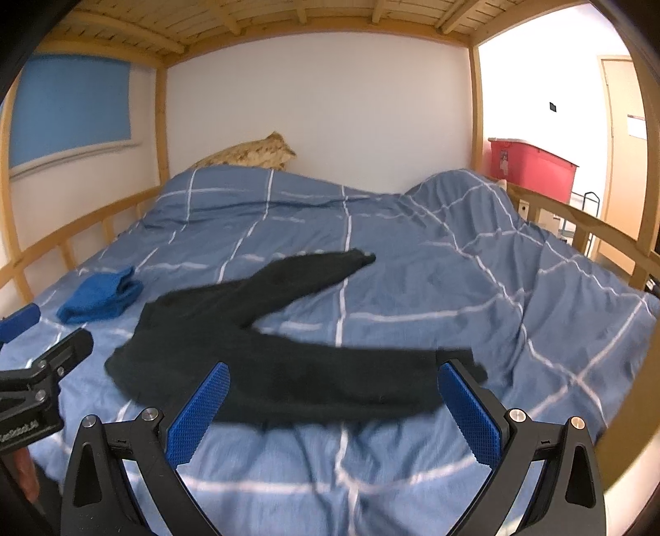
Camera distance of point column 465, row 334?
34.7 cm.
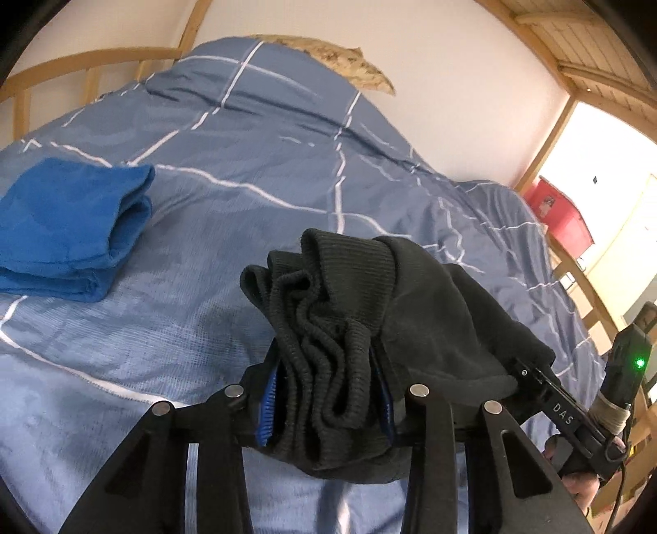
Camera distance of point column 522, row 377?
14.4 cm.
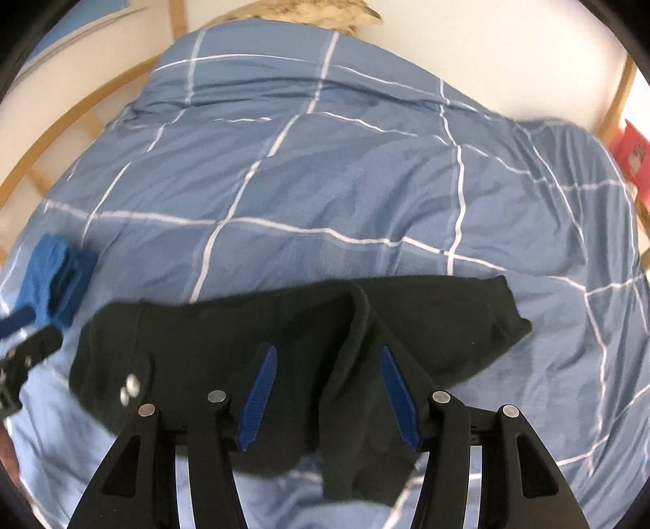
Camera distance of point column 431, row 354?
23.5 cm.
